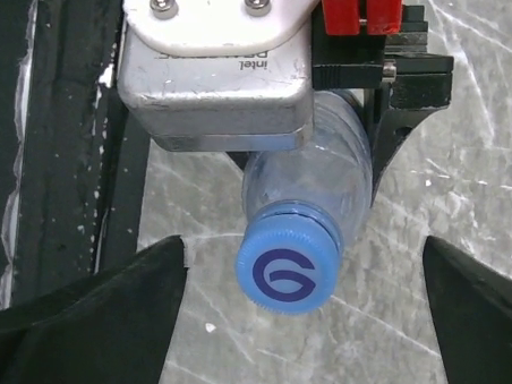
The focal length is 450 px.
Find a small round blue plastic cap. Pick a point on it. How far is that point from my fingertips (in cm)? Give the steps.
Where the fingertips would meet: at (302, 247), depth ≈ 14.9 cm
Small round blue plastic cap: at (289, 256), depth ≈ 16.3 cm
Ahead = object depth - fingertip depth = 16.3 - 14.9 = 1.4 cm
Right of the fingertips ≈ -0.5 cm
Down from the fingertips ≈ 0.5 cm
Straight-line distance = √(ahead² + right² + down²) = √(1.4² + (-0.5)² + 0.5²) = 1.6 cm
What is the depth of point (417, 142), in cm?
41.8
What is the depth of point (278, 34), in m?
0.11
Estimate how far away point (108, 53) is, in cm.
36.7
